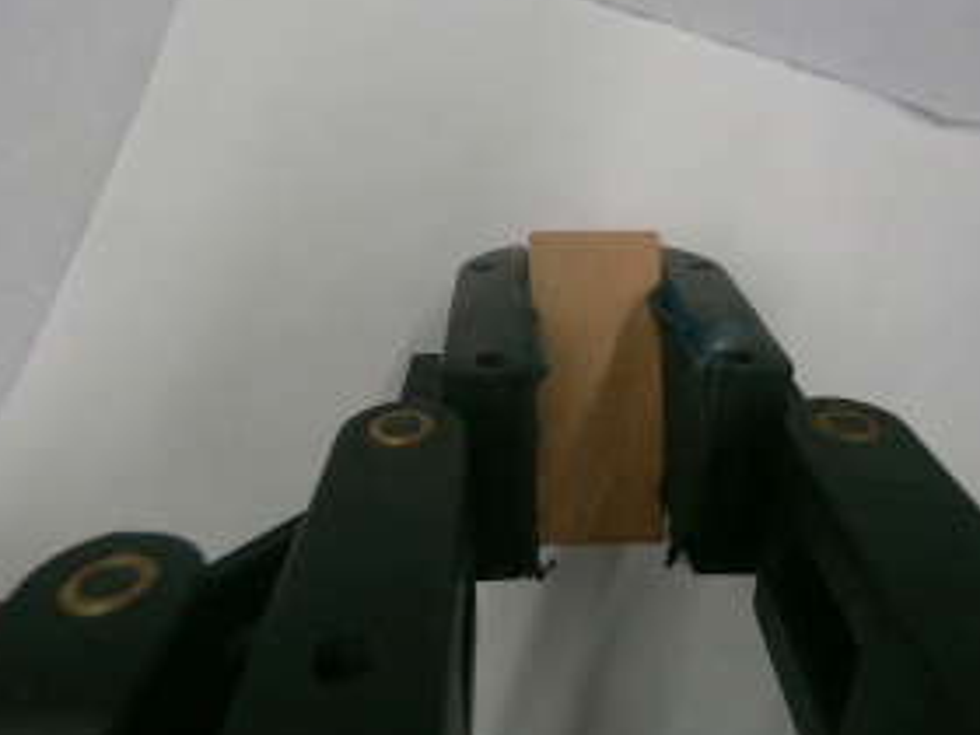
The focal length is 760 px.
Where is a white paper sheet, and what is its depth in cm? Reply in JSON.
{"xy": [404, 110], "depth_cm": 11.1}
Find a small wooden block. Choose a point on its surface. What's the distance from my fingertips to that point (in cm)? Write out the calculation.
Where the fingertips would meet: at (580, 331), depth ≈ 10.8 cm
Small wooden block: at (593, 267), depth ≈ 9.8 cm
Ahead = object depth - fingertip depth = 9.8 - 10.8 = -1.0 cm
Right of the fingertips ≈ 0.1 cm
Down from the fingertips ≈ -0.8 cm
Straight-line distance = √(ahead² + right² + down²) = √((-1.0)² + 0.1² + (-0.8)²) = 1.3 cm
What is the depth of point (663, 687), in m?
0.106
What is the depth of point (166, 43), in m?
0.112
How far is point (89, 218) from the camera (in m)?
0.110
